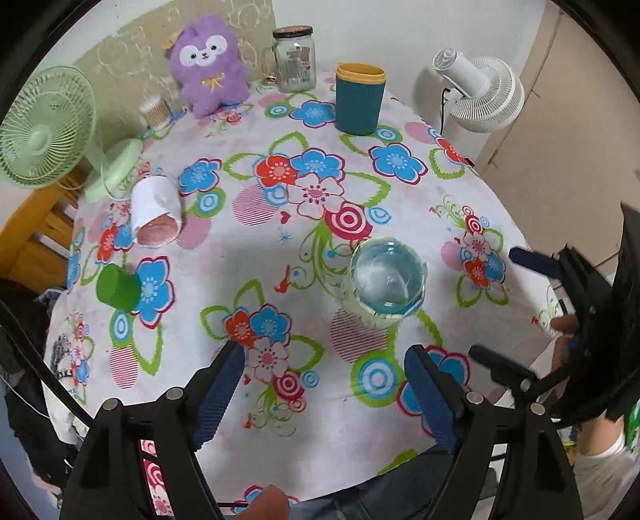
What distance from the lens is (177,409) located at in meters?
0.064

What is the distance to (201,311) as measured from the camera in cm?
24.6

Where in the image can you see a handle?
(268, 62)

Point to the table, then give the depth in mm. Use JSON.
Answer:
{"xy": [400, 248], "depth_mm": 186}

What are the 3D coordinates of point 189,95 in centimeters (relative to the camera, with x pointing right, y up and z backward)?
(-25.7, 35.7, -32.4)

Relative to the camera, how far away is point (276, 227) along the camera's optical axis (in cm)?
27.7

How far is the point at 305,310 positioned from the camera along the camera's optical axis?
0.800ft

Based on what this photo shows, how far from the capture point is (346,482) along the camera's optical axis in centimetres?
18.2

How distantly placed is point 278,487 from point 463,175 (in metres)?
0.466

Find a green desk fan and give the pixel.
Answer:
(38, 132)

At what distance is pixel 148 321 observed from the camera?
9.52 inches

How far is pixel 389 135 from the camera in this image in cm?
33.3

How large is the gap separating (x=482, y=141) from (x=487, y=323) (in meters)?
1.282

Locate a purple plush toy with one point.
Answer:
[208,64]

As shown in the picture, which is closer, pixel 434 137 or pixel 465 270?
pixel 465 270

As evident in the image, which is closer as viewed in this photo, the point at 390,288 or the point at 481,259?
the point at 390,288

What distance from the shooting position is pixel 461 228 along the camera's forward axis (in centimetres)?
27.2

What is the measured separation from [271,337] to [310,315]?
4.5 cm

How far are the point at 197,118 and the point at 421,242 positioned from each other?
0.481 m

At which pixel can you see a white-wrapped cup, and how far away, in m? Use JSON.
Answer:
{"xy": [156, 210], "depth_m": 0.229}

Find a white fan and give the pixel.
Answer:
(482, 94)

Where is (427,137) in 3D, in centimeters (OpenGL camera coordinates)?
(17.7, 23.8, -33.4)
